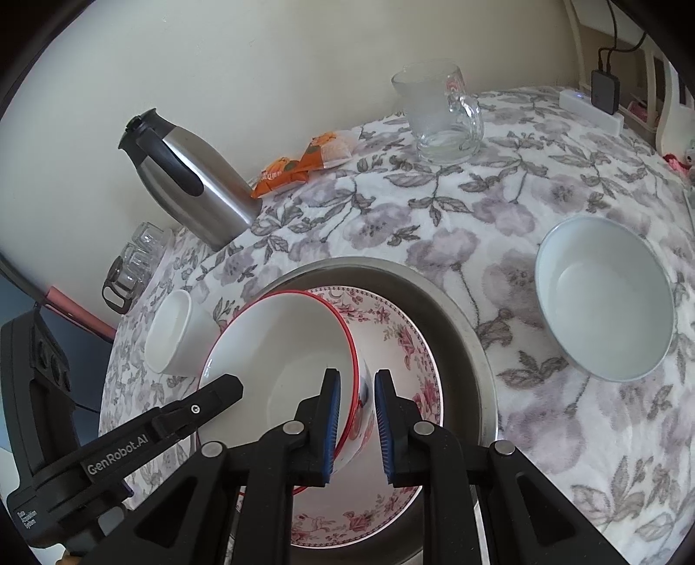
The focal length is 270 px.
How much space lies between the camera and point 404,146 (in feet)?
1.067

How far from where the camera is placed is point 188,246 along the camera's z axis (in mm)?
506

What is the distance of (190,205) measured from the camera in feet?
1.078

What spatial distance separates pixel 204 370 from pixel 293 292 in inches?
3.17

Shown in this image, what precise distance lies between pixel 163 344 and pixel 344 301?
0.290m

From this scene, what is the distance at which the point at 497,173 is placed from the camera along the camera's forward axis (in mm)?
236

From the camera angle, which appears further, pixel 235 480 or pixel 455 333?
pixel 455 333

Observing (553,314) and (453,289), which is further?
(453,289)

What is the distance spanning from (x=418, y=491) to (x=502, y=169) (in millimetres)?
307

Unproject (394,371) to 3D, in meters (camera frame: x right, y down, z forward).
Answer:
(0.027, 0.042, 0.168)

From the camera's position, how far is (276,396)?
170mm

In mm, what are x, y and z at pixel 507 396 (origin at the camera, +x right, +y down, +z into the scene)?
(105, 61, 152)

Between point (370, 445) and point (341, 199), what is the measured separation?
28.2 centimetres

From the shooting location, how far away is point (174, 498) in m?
0.045

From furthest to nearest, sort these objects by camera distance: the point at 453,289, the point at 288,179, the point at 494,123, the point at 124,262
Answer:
the point at 124,262 → the point at 288,179 → the point at 494,123 → the point at 453,289

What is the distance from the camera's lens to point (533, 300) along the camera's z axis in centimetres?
17.1

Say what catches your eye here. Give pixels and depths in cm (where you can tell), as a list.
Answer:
- round bowl (604, 300)
- counter (543, 456): 12.1 cm

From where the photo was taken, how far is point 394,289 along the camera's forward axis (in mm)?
168
